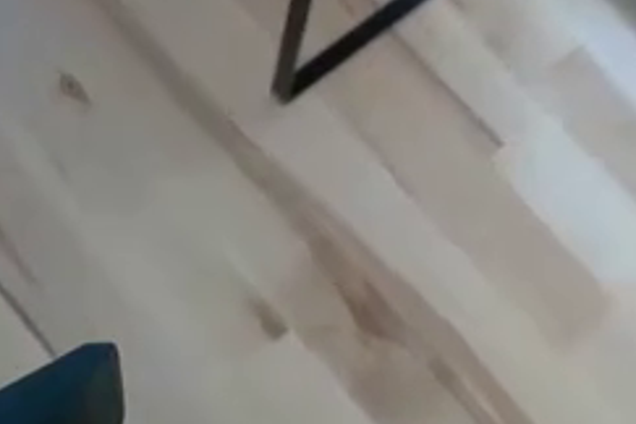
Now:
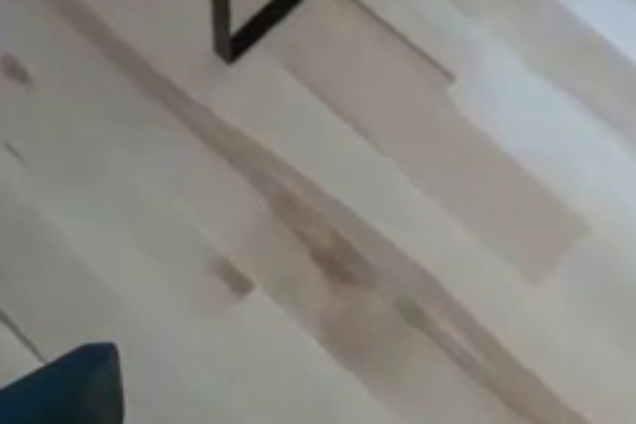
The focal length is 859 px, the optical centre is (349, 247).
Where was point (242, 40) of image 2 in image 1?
[299, 83]
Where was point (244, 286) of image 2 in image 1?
[278, 328]
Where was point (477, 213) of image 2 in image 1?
[511, 279]
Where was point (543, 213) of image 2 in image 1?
[574, 286]
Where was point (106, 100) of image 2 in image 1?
[159, 128]
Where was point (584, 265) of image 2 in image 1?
[610, 342]
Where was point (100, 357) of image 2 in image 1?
on the gripper
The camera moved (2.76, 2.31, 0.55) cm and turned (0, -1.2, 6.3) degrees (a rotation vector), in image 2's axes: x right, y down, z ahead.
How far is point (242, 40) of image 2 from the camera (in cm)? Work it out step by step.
In image 1: (299, 83)
Lens distortion: small
Without the rotation = (299, 83) rotated by (0, 1.2, -6.3) degrees = (299, 89)
Disparity in x = 299 - 242 = 57 px
Pixels from centre = 299 - 349 = -50 px
Depth = (focal length · move right - pixels from centre · move ahead) / disparity = (859 · 2.76 - (-50) · 0.55) / 57 = (2370.84 - (-27.5)) / 57 = 2398.34 / 57 = 42.1 cm
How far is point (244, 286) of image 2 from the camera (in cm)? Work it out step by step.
In image 1: (278, 328)
Lens distortion: small
Without the rotation = (278, 328) rotated by (0, 1.2, -6.3) degrees = (305, 334)
Disparity in x = 305 - 244 = 61 px
Pixels from centre = 305 - 349 = -44 px
Depth = (focal length · move right - pixels from centre · move ahead) / disparity = (859 · 2.76 - (-44) · 0.55) / 61 = (2370.84 - (-24.2)) / 61 = 2395.04 / 61 = 39.3 cm
